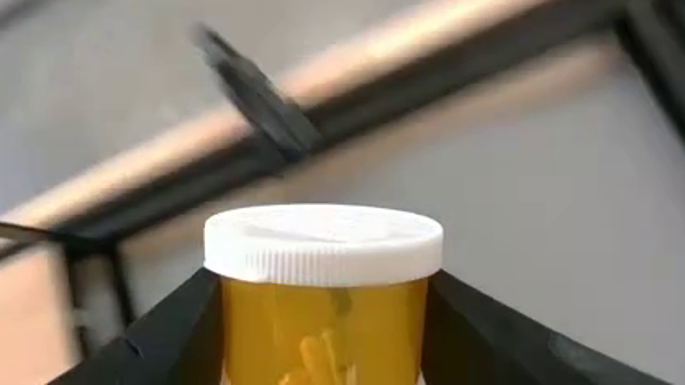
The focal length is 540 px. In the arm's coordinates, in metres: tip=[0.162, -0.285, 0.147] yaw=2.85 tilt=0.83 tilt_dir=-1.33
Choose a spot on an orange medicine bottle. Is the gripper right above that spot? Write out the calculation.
Orange medicine bottle: pixel (323, 380)
Going straight down, the gripper lands at: (331, 297)
Gap right in the picture ≈ 0.004 m
Gap up in the picture ≈ -0.018 m
Picture right, in the arm's axes = (cos(yaw), sin(yaw)) = (cos(2.85), sin(2.85)) = (-0.958, 0.287)
Picture up, in the arm's axes = (-sin(yaw), cos(yaw)) = (-0.287, -0.958)
Move = gap right × picture right + gap up × picture up = 0.004 × (-0.958, 0.287) + (-0.018) × (-0.287, -0.958) = (0.001, 0.018) m
New position = tip + move = (0.162, -0.285) + (0.001, 0.018) = (0.163, -0.267) m
Length of the move = √(0.001² + 0.018²) = 0.018 m
Lined up (within 0.02 m)? 0.018 < 0.02, so yes
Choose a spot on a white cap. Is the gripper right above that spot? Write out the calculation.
White cap: pixel (323, 241)
Going straight down, the gripper lands at: (331, 297)
Gap right in the picture ≈ 0.008 m
Gap up in the picture ≈ 0.005 m
Picture right, in the arm's axes = (cos(yaw), sin(yaw)) = (cos(2.85), sin(2.85)) = (-0.958, 0.287)
Picture up, in the arm's axes = (-sin(yaw), cos(yaw)) = (-0.287, -0.958)
Move = gap right × picture right + gap up × picture up = 0.008 × (-0.958, 0.287) + 0.005 × (-0.287, -0.958) = (-0.009, -0.002) m
New position = tip + move = (0.162, -0.285) + (-0.009, -0.002) = (0.153, -0.287) m
Length of the move = √((-0.009)² + (-0.002)²) = 0.009 m
Lined up (within 0.02 m)? 0.009 < 0.02, so yes
